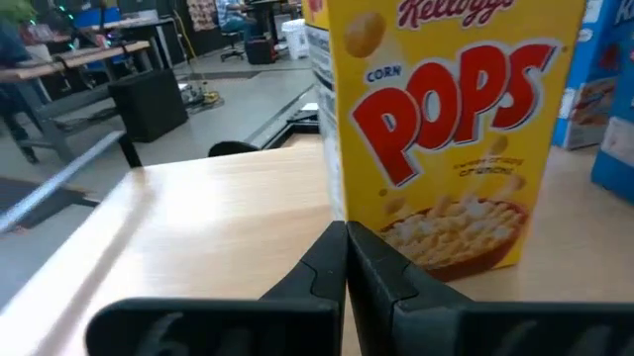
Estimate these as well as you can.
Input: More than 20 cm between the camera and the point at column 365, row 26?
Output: No.
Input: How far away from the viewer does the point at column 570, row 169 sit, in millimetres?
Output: Roughly 191 mm.
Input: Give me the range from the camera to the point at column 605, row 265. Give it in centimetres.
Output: Roughly 13.2 cm.
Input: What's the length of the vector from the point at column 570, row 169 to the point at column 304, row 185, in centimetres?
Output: Roughly 16.2 cm.
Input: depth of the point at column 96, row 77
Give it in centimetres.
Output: Roughly 346.1 cm.
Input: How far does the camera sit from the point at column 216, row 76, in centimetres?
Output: Roughly 521.3 cm.
